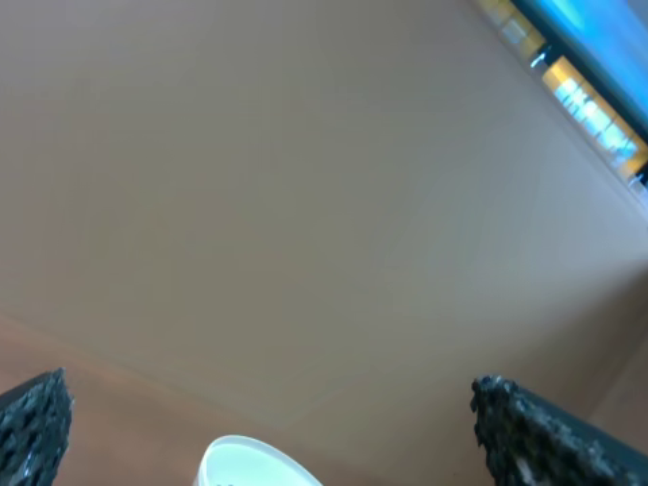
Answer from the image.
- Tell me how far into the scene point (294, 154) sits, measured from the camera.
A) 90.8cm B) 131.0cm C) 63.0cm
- C)
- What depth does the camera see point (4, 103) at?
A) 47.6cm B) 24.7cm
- A)
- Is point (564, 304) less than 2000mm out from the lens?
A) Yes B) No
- A)
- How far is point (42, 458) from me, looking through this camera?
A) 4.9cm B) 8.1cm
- B)
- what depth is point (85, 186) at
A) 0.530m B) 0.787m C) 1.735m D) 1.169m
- A)
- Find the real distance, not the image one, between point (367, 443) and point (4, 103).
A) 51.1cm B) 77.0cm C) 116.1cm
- B)
